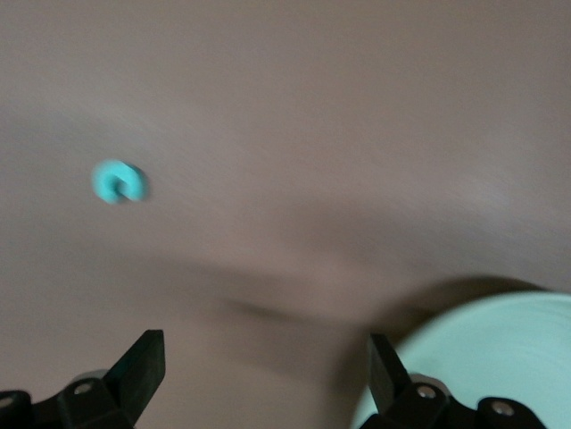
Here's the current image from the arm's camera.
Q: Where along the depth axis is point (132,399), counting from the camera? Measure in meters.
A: Around 0.120m.
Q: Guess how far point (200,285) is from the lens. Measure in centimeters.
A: Roughly 20.8cm.
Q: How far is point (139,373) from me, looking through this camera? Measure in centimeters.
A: Somewhere near 12.5cm.
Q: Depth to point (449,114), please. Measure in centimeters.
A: That's 19.7cm.
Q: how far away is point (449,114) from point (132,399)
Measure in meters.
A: ~0.206m
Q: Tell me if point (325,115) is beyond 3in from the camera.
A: Yes.
